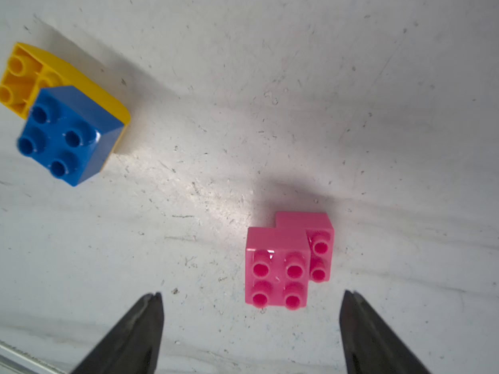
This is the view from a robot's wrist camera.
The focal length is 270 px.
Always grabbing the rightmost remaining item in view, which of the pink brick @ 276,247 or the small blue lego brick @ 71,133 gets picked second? the small blue lego brick
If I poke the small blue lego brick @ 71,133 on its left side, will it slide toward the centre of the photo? yes
